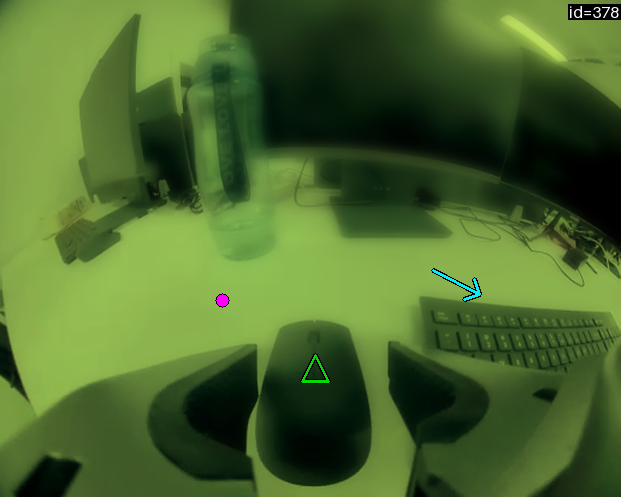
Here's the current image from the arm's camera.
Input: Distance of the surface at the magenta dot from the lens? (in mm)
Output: 176
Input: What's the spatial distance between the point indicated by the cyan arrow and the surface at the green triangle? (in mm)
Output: 221
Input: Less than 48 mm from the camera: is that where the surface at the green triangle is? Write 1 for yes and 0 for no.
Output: 0
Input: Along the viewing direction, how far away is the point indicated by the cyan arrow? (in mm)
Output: 168
